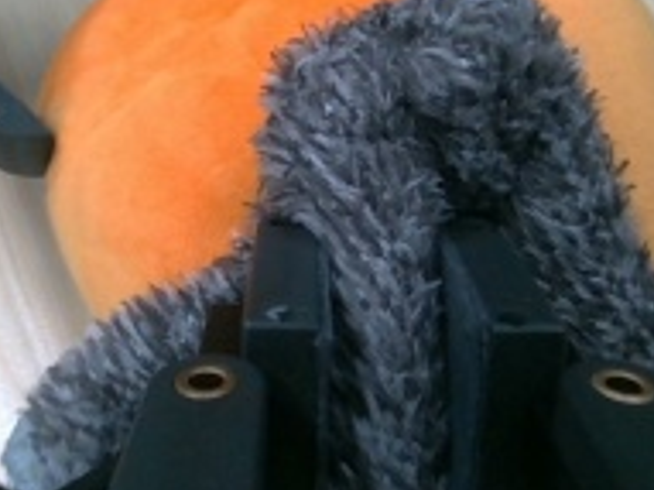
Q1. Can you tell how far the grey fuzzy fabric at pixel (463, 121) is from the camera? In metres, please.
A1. Around 0.080 metres.

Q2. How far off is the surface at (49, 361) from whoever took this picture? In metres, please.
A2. It's 0.210 metres away.

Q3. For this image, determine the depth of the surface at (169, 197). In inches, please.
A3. Close to 4.2 inches.

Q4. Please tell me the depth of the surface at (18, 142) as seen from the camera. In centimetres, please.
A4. Somewhere near 14.1 centimetres.

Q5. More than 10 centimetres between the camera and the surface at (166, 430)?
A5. no

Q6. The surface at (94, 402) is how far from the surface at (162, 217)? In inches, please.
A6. About 1.3 inches.

